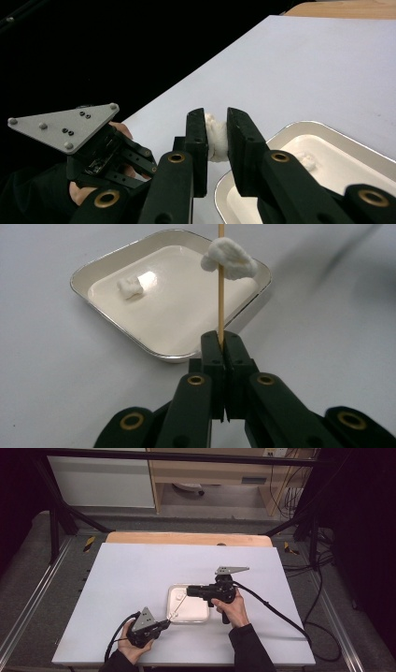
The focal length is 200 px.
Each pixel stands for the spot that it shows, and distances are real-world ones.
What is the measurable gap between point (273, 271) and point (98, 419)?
224 mm

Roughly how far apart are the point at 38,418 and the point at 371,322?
274mm

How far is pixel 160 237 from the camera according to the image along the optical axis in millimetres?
246

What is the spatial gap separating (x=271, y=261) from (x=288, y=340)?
0.122 m

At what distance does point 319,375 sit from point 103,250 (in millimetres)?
267

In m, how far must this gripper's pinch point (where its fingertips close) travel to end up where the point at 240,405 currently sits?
0.044

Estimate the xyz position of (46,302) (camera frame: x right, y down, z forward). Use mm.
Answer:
(-143, -32, 190)

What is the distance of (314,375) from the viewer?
0.150 meters

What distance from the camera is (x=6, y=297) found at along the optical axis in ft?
0.630

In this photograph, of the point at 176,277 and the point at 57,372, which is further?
the point at 176,277

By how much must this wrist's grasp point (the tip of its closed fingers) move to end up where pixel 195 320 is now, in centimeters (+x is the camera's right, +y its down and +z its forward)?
(-1.2, -2.1, 6.5)

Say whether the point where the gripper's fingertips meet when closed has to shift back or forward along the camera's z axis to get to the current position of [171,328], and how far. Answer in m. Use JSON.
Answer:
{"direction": "forward", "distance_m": 0.058}

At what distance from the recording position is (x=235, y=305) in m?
0.192

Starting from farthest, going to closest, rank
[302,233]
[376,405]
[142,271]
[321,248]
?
[302,233]
[321,248]
[142,271]
[376,405]

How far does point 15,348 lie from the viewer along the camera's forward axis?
0.514ft

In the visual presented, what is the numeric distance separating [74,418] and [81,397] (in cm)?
1.3

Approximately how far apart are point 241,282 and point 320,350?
101 mm

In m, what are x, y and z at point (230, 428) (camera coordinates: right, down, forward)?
(0.020, 0.057, 0.126)

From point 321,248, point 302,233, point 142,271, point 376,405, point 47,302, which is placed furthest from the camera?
point 302,233

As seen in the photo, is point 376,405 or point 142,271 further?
point 142,271

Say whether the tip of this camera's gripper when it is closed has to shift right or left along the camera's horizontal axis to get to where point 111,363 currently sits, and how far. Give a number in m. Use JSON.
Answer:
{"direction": "left", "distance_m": 0.074}

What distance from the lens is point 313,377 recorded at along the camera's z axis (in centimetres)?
14.9

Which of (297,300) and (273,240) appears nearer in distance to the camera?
(297,300)

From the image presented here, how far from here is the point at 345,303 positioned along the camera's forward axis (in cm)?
20.2

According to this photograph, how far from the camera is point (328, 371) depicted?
0.153 metres

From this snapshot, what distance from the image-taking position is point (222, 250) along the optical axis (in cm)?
8.1

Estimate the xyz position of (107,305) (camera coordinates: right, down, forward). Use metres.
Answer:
(-0.083, -0.028, 0.186)
